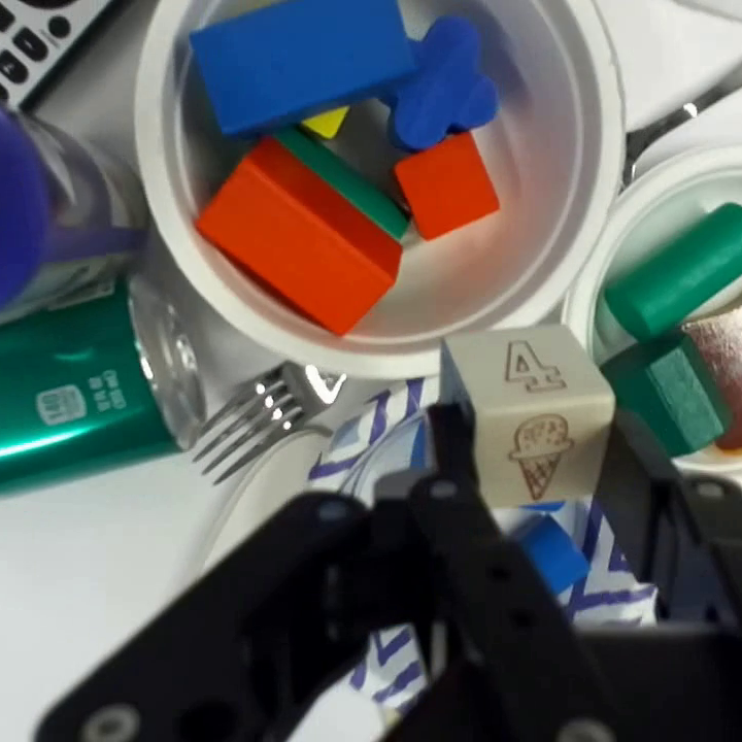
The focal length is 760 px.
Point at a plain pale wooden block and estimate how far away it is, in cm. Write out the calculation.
Pixel: (521, 377)
Edges: (519, 329), (540, 501)
Apparent size = sqrt((540 - 519)^2 + (501 - 329)^2) = 173 px
True size: about 3.9 cm
Depth = focal length * true size / apparent size = 760 * 3.9 / 173 = 17.1 cm
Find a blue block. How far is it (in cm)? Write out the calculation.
Pixel: (443, 101)
Edges: (382, 100), (479, 68)
Apparent size = sqrt((479 - 382)^2 + (100 - 68)^2) = 102 px
True size: about 3.3 cm
Depth = focal length * true size / apparent size = 760 * 3.3 / 102 = 24.6 cm
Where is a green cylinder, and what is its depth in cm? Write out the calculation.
Pixel: (696, 266)
Edges: (668, 243), (708, 299)
Apparent size = sqrt((708 - 668)^2 + (299 - 243)^2) = 69 px
True size: about 2.7 cm
Depth = focal length * true size / apparent size = 760 * 2.7 / 69 = 29.7 cm
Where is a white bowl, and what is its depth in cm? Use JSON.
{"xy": [484, 276], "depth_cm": 27.3}
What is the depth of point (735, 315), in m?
0.320
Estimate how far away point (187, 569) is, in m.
0.318
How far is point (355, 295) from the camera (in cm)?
24.4
